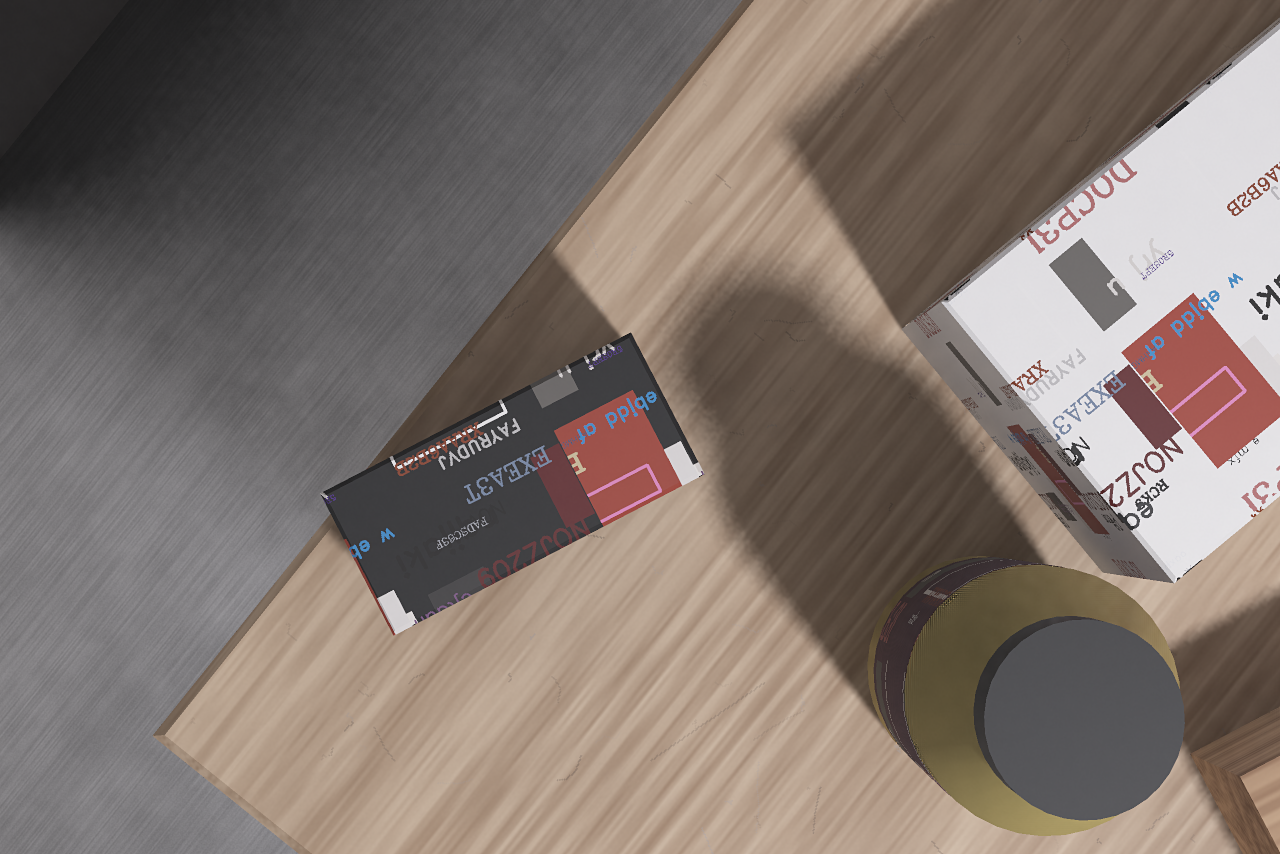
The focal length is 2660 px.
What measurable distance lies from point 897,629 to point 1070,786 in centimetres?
8.8

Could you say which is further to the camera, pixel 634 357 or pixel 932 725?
pixel 634 357

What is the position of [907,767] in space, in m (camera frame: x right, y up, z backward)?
(0.052, -0.067, -0.522)

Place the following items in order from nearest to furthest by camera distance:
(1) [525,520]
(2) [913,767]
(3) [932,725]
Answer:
(3) [932,725] → (1) [525,520] → (2) [913,767]

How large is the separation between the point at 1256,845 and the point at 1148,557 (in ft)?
0.252

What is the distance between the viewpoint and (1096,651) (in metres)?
0.398

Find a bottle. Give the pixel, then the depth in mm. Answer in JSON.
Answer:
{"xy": [1028, 692], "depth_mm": 398}

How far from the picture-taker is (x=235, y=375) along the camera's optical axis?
1.327 metres

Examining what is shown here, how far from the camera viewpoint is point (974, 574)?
45.8 cm

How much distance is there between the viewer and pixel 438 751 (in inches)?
20.55

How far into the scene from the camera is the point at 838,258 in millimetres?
525

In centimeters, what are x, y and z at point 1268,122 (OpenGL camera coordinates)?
(10.7, 5.2, -45.3)

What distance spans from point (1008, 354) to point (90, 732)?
0.947 metres

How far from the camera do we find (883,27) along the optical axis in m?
0.526

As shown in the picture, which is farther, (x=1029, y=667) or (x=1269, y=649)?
(x=1269, y=649)

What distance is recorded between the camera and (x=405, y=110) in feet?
4.365

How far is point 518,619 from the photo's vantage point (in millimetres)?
523
